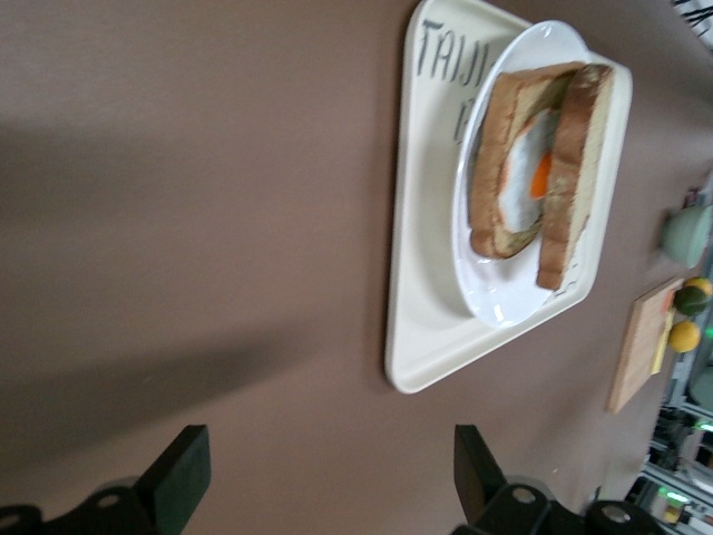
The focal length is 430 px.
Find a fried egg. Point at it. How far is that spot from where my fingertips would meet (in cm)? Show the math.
Where the fingertips would meet: pixel (333, 435), depth ≈ 16.4 cm
Fried egg: pixel (524, 184), depth ≈ 30.2 cm
Ahead = object depth − fingertip depth = 30.2 − 16.4 = 13.8 cm
Right of the fingertips ≈ 12.6 cm
Down from the fingertips ≈ -12.4 cm
Total distance = √(ahead² + right² + down²) = √(13.8² + 12.6² + (-12.4)²) = 22.4 cm
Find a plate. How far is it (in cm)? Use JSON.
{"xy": [501, 294], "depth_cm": 36.6}
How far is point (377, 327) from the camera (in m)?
0.293
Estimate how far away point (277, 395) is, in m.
0.246
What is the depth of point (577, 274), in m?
0.528
